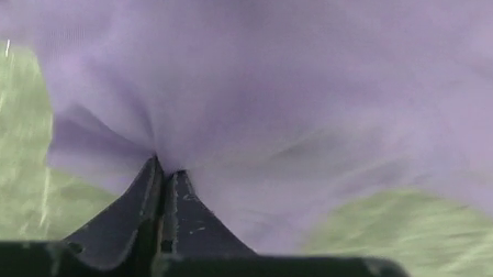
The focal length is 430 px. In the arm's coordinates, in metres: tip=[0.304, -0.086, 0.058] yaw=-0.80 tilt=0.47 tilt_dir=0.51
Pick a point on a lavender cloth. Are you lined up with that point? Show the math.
Lavender cloth: at (304, 28)
Going straight down, the gripper lands at: (159, 120)
Gap right in the image: about 0.062 m
Gap up in the image: about 0.039 m
Image right, in the arm's axes = (cos(yaw), sin(yaw)) = (cos(-0.80), sin(-0.80)) = (0.697, -0.717)
Image up, in the arm's axes = (-sin(yaw), cos(yaw)) = (0.717, 0.697)
Move = gap right * image right + gap up * image up = 0.062 * (0.697, -0.717) + 0.039 * (0.717, 0.697) = (0.071, -0.017) m
New position = tip + move = (0.304, -0.086) + (0.071, -0.017) = (0.375, -0.103) m
Length of the move = sqrt(0.071^2 + (-0.017)^2) = 0.073 m
Lined up (within 0.02 m)? 0.073 >= 0.02, so no
